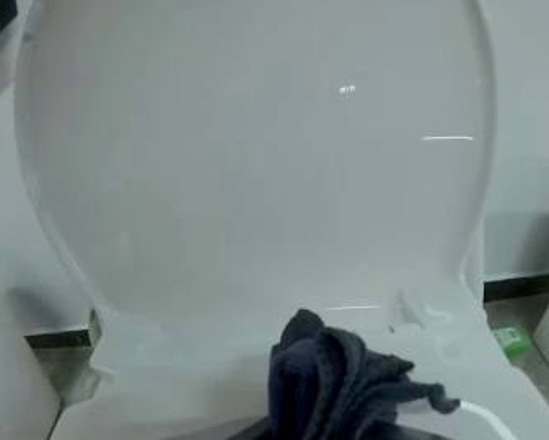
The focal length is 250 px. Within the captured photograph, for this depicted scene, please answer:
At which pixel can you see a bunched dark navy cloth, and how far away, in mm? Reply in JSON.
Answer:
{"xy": [328, 403], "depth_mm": 68}

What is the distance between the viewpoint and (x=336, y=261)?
0.17 m

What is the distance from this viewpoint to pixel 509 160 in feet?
1.43

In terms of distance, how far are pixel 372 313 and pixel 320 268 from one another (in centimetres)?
5.5

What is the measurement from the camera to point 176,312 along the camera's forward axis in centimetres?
19.2

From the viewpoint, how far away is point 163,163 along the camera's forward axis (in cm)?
16.9

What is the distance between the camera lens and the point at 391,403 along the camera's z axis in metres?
0.07

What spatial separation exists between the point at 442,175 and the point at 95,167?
0.786 feet

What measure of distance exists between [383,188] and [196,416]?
7.55 inches

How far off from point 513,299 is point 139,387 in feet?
3.19

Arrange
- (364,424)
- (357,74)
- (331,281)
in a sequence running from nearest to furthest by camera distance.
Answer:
(364,424), (357,74), (331,281)

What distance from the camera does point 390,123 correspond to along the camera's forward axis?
147mm

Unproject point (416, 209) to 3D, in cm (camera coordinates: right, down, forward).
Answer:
(9.6, -1.2, 15.7)

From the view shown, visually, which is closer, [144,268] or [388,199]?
[388,199]

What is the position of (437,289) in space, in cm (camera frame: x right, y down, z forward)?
(12.5, 4.7, 15.9)

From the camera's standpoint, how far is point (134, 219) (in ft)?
0.58

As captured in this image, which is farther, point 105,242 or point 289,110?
point 105,242

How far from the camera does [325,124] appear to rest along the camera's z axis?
0.505 feet
